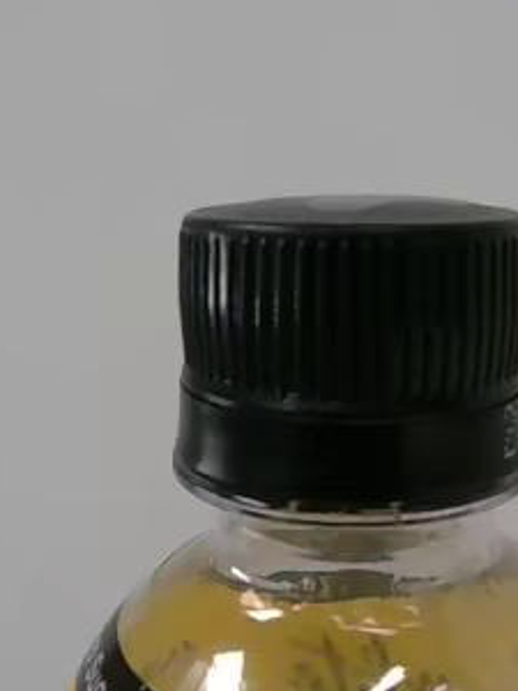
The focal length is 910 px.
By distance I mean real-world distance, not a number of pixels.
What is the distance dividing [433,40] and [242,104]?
0.260 feet

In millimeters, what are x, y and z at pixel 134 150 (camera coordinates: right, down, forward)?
(-49, -78, 390)

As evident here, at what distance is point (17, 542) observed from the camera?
37.7 cm

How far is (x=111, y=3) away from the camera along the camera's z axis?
402 millimetres

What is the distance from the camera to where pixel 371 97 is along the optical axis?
37.3cm

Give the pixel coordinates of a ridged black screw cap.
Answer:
[360,316]

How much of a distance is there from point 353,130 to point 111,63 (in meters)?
0.10

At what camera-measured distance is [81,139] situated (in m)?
0.40

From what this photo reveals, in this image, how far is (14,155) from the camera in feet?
1.32

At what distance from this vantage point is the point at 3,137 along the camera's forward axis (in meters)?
0.41

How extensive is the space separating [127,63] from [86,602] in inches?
8.71

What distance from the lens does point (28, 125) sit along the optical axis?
404 millimetres

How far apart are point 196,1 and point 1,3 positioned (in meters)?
0.09

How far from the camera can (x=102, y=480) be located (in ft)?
1.22

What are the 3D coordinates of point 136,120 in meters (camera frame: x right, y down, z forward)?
(-0.049, -0.090, 0.391)
